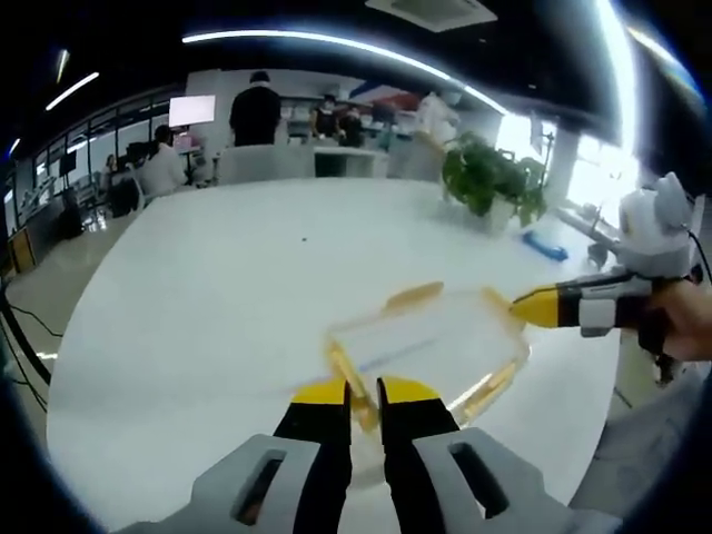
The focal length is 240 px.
### Not the pixel distance, the real one: how far is the spot at pixel (223, 177) from the white table at (223, 289)?
72.1 centimetres

### Who's farther from the camera here, the potted plant at (490, 178) or the white table at (223, 289)?
The potted plant

### For this image, determine the depth of the spot at pixel (290, 119).
375.3 centimetres

